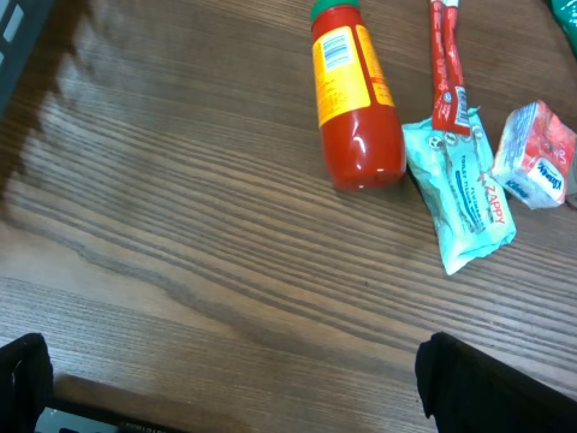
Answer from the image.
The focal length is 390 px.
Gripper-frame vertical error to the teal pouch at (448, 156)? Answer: Down by 2.1cm.
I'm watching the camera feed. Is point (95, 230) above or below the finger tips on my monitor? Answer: Above.
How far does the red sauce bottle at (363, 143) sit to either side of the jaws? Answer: Right by 9.1cm.
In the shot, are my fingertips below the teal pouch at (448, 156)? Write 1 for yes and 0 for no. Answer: 1.
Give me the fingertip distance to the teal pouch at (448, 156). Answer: 28.8cm.
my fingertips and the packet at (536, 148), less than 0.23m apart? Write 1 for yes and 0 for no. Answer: 0
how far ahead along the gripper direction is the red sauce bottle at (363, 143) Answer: 20.8cm.
